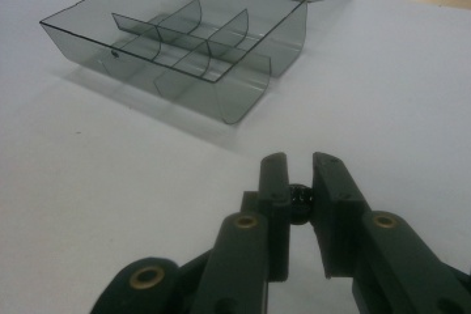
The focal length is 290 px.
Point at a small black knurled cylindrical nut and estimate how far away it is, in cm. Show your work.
Pixel: (300, 192)
Edge pixels: (301, 185), (301, 224)
Span in pixels = 224 − 185 = 39 px
Real span ≈ 1.3 cm
Depth = focal length × real span / span in pixels = 290 × 1.3 / 39 = 9.7 cm
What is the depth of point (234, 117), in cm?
20.1
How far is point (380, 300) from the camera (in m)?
0.06
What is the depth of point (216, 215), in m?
0.16
